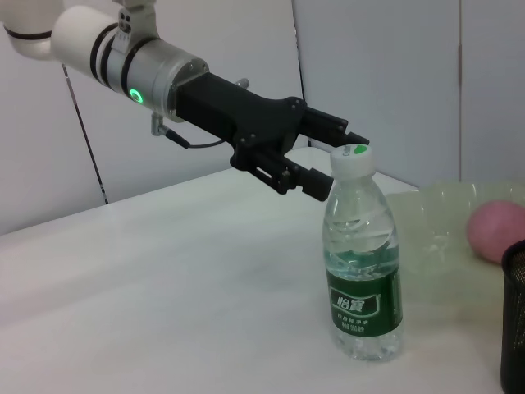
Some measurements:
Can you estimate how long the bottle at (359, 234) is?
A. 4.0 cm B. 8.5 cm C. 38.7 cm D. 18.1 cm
D
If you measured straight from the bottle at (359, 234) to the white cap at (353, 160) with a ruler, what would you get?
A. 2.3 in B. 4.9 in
A
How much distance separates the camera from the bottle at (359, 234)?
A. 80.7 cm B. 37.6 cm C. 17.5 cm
B
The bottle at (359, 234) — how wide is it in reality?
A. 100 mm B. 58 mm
B
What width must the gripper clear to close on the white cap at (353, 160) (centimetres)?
3.0 cm.
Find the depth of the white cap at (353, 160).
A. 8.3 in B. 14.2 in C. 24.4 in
B
